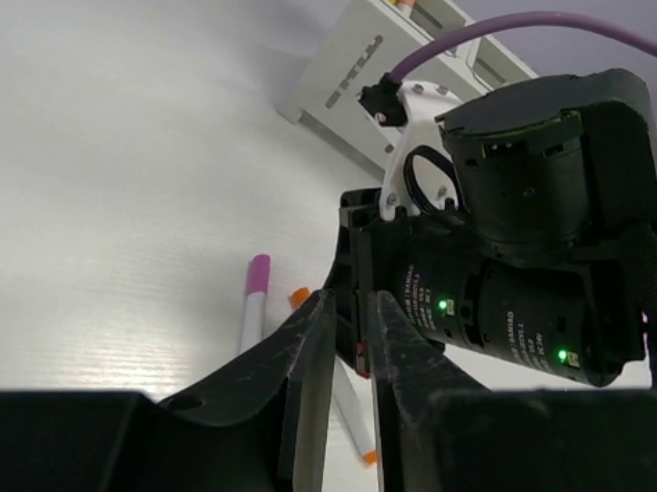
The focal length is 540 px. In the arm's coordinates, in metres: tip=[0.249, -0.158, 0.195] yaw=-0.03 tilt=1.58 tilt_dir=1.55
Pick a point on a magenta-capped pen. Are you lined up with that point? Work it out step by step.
Magenta-capped pen: at (258, 273)
Spot straight below the gripper: (154, 472)
Gap right in the picture ~ 0.033 m
Gap up in the picture ~ 0.131 m
Picture right, in the arm's axes = (cos(yaw), sin(yaw)) = (cos(-0.03), sin(-0.03)) = (1.000, -0.030)
Picture up, in the arm's axes = (-sin(yaw), cos(yaw)) = (0.030, 1.000)
Move = gap right * picture right + gap up * picture up = 0.033 * (1.000, -0.030) + 0.131 * (0.030, 1.000) = (0.037, 0.130) m
Goal = tip + move = (0.249, -0.158) + (0.037, 0.130) = (0.286, -0.028) m
Length of the move = sqrt(0.037**2 + 0.130**2) = 0.135 m
Lined up (within 0.02 m)? 0.135 >= 0.02, so no
